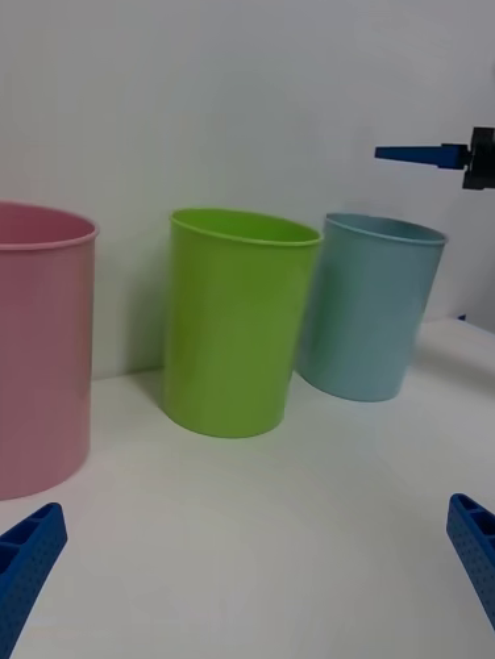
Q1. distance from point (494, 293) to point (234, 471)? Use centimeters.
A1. 84.0 cm

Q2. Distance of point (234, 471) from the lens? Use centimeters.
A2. 48.4 cm

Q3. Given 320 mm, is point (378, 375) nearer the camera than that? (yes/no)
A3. No

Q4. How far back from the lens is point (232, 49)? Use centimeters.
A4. 56.1 cm

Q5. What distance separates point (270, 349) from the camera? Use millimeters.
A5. 503 mm

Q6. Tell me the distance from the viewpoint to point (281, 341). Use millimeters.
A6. 506 mm

